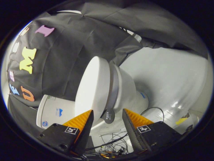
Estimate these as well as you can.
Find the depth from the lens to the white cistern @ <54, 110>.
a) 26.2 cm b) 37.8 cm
b
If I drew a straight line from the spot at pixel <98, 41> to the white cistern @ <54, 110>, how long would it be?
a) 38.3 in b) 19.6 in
a
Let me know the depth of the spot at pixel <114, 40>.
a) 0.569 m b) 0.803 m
b
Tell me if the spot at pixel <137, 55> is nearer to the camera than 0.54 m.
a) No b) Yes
a
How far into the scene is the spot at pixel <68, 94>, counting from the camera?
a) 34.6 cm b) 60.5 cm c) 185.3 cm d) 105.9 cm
d
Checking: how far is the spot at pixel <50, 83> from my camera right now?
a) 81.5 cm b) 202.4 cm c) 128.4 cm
a
